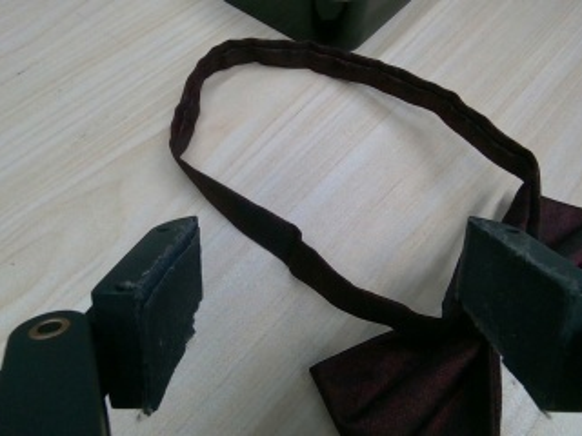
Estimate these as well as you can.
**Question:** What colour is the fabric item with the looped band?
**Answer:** The fabric item is a dark maroon colour.

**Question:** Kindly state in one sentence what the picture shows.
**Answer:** The picture shows a robotic gripper positioned over a dark fabric item with a looped band on a light wood-grain surface.

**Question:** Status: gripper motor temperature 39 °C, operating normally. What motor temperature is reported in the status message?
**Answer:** 39 °C

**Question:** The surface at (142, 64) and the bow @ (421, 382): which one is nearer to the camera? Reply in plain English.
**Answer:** The bow @ (421, 382), I think.

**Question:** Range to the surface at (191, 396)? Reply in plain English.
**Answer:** It's roughly 12.9 centimeters from the lens.

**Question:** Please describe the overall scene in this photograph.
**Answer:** A dark maroon fabric item with a long looped band lies on a pale surface with a wood-grain pattern. Two dark gripper fingers enter from the left and right sides, with the right one partly covering the fabric. Part of a dark green object is visible at the top edge.

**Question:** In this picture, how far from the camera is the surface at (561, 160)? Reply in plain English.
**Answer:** Estimated at 16.9 centimeters.

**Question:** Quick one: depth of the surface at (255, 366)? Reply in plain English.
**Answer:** The camera is 13.3 centimeters from the surface at (255, 366).

